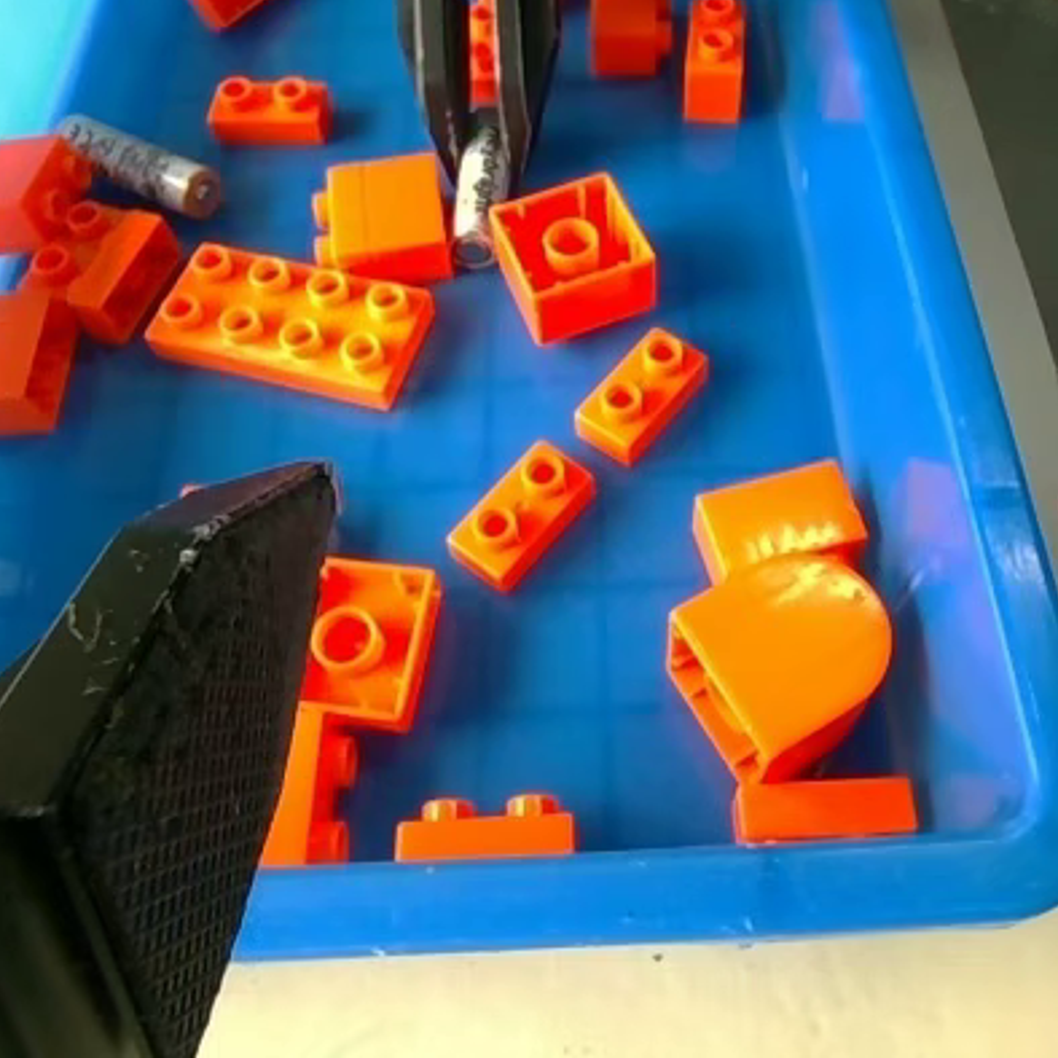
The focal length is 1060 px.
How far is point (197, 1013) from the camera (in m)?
0.069
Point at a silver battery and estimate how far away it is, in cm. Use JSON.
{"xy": [157, 173], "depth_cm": 25.5}
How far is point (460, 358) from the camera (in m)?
0.240
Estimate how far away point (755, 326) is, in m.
0.244
